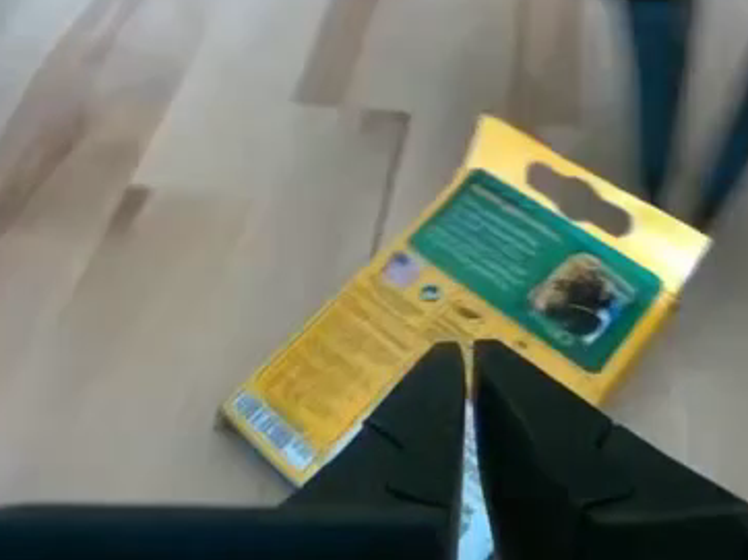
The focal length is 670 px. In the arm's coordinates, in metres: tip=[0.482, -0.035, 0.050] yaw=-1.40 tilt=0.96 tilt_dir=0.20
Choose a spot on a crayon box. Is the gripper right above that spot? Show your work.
Crayon box: at (470, 292)
Going straight down, the gripper lands at: (461, 475)
Offset right in the picture ≈ 0.004 m
Offset up in the picture ≈ 0.044 m
Picture right, in the arm's axes = (cos(yaw), sin(yaw)) = (cos(-1.40), sin(-1.40)) = (0.170, -0.985)
Picture up, in the arm's axes = (-sin(yaw), cos(yaw)) = (0.985, 0.170)
Move = offset right × picture right + offset up × picture up = 0.004 × (0.170, -0.985) + 0.044 × (0.985, 0.170) = (0.044, 0.004) m
Target = tip + move = (0.482, -0.035) + (0.044, 0.004) = (0.526, -0.031) m
Length of the move = √(0.044² + 0.004²) = 0.044 m
Lined up (within 0.02 m)? 0.044 ≥ 0.02, so no
